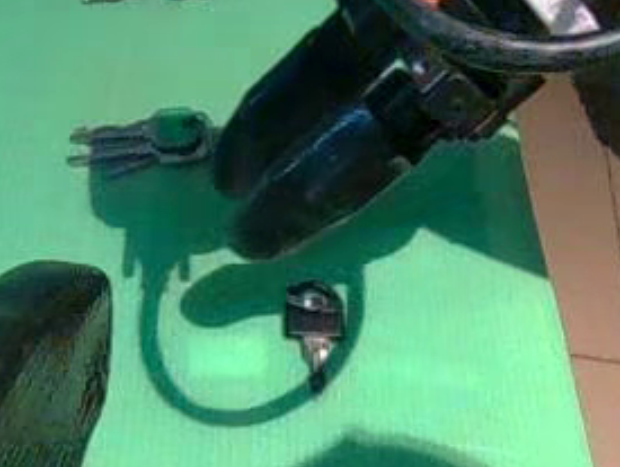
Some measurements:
Point [14, 25] further away than point [37, 294]? Answer in JSON.
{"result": true}
Need the farther of point [149, 41] and point [434, 380] from the camera. Answer in JSON.
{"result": "point [149, 41]"}
Estimate the distance that separates point [472, 199] and point [434, 380]. (Unit: mm) Answer in JSON.
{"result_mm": 88}
Distance from camera: which is greater, point [149, 316] or point [472, 199]? Answer in JSON.
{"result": "point [472, 199]"}
Looking at this photo, what's the depth of point [312, 459] in mm? Answer in JSON.
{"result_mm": 280}
